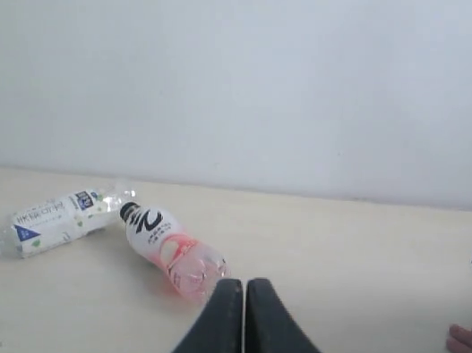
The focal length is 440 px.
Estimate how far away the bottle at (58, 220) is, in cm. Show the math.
Real size ≈ 6.5 cm
Edge pixels: (50, 199), (66, 242)
Apparent size = √((66 − 50)² + (242 − 199)²) = 46 px
Depth = focal length × real size / apparent size = 440 × 6.5 / 46 = 62.2 cm
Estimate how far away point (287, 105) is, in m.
0.709
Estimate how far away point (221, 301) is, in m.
0.101
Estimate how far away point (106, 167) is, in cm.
81.3
